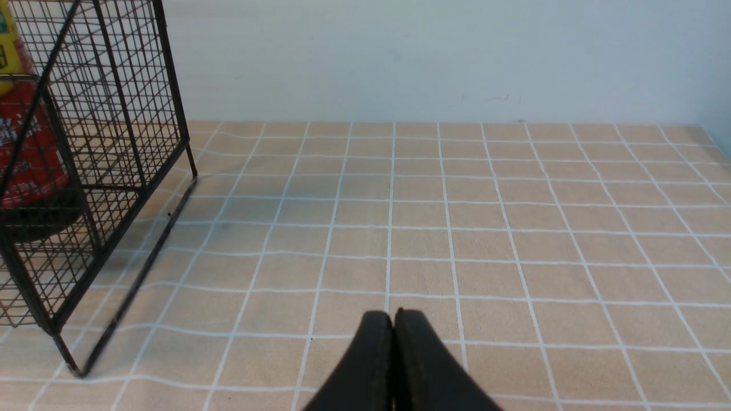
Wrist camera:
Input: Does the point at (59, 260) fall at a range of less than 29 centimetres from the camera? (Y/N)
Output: N
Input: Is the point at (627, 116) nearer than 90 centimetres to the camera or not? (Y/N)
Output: Y
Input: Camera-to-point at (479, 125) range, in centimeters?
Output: 58.5
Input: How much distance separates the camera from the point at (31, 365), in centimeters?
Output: 31.1
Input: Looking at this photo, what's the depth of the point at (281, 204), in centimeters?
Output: 45.6
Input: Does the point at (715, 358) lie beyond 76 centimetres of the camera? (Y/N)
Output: N
